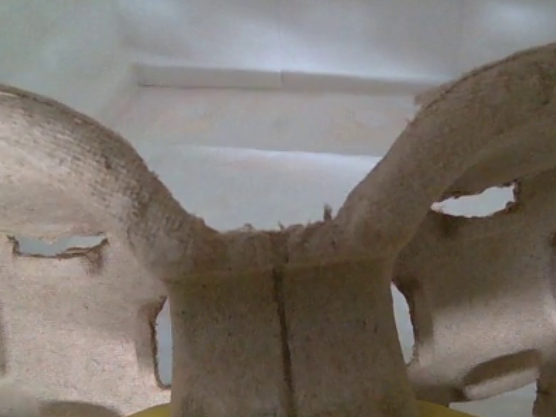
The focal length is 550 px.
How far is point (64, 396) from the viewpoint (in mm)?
106

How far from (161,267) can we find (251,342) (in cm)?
1.5

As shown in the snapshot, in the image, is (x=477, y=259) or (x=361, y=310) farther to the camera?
(x=477, y=259)

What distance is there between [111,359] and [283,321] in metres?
0.04

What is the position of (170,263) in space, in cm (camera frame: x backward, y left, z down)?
(-6.9, 1.3, 0.7)

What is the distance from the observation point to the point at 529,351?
0.10 m

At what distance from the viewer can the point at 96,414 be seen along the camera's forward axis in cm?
10.6

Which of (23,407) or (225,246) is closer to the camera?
(225,246)

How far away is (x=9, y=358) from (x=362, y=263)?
73mm

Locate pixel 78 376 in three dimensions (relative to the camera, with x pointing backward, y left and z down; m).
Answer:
(-0.103, 0.037, 0.032)

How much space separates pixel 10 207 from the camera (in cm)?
8.1

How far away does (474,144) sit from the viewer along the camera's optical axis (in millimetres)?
68

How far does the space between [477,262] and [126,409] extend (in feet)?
0.23

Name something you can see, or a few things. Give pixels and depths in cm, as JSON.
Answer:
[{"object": "pulp carrier tray", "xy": [0, 248], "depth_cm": 9.4}]

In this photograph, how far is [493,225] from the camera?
0.310 ft

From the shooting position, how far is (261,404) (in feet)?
0.22

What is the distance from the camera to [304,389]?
68mm
